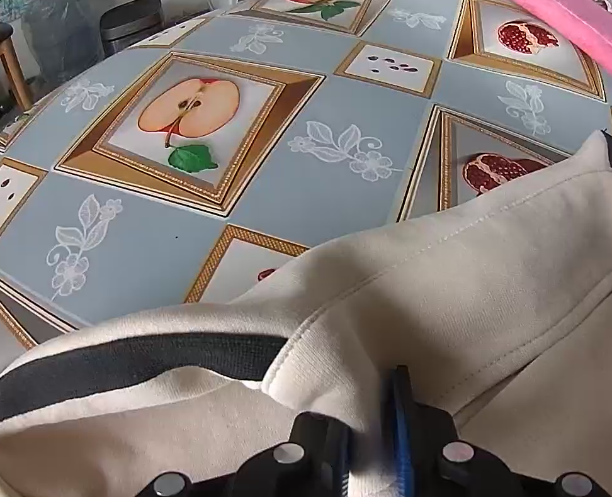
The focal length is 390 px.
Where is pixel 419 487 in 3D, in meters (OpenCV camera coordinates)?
(0.022, 0.048, 0.065)

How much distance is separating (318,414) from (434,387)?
0.128 ft

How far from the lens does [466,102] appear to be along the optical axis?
237mm

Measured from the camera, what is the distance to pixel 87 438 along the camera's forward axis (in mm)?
108

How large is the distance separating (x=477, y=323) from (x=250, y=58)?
0.246m

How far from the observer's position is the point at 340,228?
17.3 centimetres

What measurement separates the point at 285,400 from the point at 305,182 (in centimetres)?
11.5

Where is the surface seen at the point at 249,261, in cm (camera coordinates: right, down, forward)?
(-2.4, 0.5, 16.3)

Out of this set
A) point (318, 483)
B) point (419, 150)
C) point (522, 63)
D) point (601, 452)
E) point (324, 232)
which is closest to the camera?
point (318, 483)

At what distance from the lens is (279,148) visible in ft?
0.670

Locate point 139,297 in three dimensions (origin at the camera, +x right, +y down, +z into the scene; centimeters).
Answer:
(-7.2, 1.9, 15.4)

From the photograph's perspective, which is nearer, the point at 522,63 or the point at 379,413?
the point at 379,413

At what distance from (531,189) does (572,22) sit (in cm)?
34.4

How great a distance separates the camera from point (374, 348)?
0.355 feet

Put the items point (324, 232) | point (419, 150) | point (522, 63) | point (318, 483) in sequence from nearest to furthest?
point (318, 483) → point (324, 232) → point (419, 150) → point (522, 63)

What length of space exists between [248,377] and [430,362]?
2.17 inches

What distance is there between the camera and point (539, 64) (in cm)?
25.5

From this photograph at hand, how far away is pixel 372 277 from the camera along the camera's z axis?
0.120 m

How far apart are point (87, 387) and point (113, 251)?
0.076 m

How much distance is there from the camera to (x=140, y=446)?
0.109m

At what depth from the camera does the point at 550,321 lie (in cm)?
11.7

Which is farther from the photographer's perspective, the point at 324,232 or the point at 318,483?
the point at 324,232

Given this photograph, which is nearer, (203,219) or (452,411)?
(452,411)
